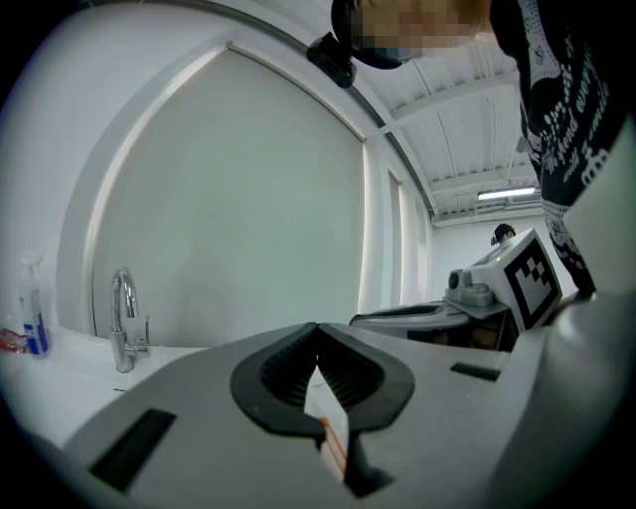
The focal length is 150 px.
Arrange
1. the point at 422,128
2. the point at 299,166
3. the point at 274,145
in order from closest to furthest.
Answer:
the point at 274,145 → the point at 299,166 → the point at 422,128

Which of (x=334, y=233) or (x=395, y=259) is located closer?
(x=334, y=233)

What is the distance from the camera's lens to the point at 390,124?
1.405m

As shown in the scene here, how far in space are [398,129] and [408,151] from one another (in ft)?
1.511

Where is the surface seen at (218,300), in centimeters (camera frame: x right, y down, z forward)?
(-41.1, 19.7, 53.7)

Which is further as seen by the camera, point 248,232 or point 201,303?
point 248,232

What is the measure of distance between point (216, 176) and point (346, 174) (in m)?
1.025

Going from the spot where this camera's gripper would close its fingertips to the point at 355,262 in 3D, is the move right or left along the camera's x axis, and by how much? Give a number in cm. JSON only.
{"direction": "right", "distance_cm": 29.6}

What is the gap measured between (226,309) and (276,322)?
0.870 ft

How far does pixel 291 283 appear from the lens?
79.1 cm

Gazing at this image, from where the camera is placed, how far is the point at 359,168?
137.2 centimetres

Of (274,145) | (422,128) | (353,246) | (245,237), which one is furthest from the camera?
(422,128)

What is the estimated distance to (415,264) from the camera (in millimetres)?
1911

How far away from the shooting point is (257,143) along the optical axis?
0.688 metres

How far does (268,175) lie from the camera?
734 millimetres

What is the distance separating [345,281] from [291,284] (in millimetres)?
465

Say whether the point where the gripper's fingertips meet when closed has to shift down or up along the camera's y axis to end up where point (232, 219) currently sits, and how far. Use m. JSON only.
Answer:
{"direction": "up", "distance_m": 0.202}

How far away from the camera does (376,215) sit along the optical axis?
1250 millimetres

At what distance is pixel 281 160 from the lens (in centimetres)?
79.2

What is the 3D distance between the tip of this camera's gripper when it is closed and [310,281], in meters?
0.783

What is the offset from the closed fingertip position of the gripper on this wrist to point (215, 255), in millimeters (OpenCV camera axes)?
(-428, -41, 434)

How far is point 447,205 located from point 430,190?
2.466ft

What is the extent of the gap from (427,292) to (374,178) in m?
2.313

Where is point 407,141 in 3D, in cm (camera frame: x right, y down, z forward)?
(136.9, -169.9, 177.1)

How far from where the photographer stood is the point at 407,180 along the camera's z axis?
2106 mm

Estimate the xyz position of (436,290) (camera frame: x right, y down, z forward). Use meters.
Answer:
(2.680, 0.856, 2.821)

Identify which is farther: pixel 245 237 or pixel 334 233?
pixel 334 233
